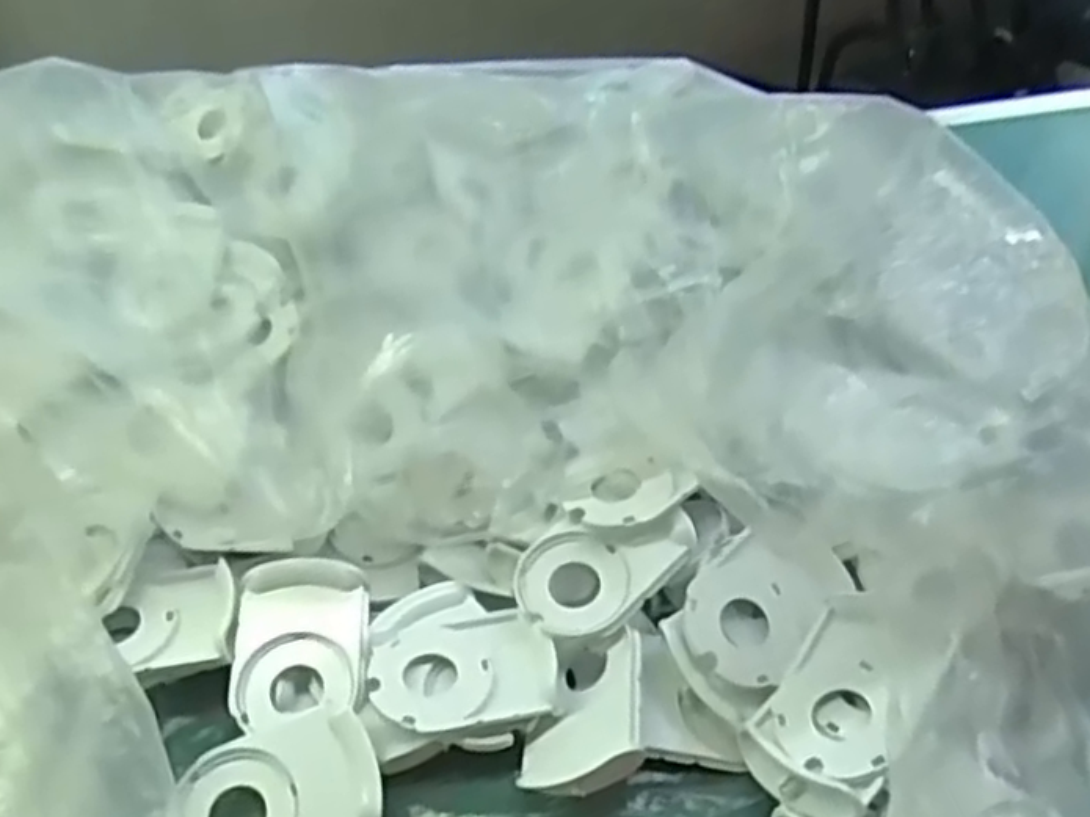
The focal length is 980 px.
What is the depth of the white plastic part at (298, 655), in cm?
43.9
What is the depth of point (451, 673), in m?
0.422
